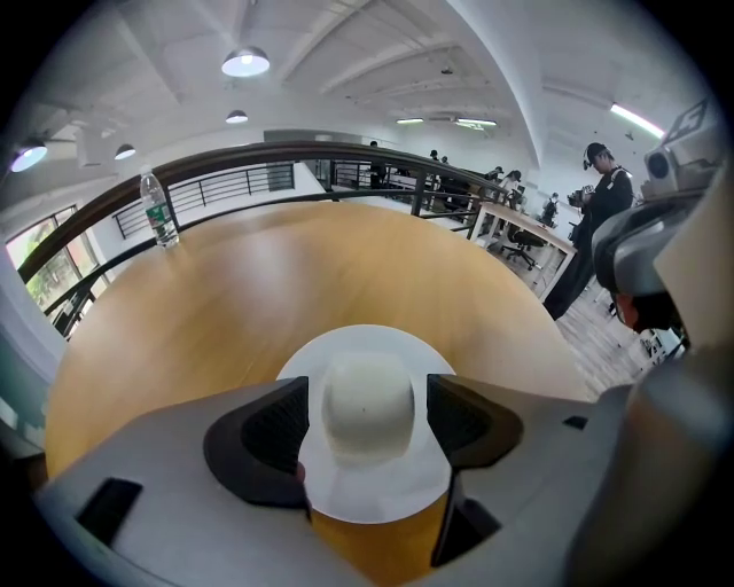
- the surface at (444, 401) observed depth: 2.6 inches
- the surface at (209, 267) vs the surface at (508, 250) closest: The surface at (209, 267)
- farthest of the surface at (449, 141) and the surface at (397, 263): The surface at (449, 141)
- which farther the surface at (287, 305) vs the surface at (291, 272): The surface at (291, 272)
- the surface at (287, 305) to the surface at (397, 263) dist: 7.3 inches
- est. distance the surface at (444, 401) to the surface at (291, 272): 9.6 inches
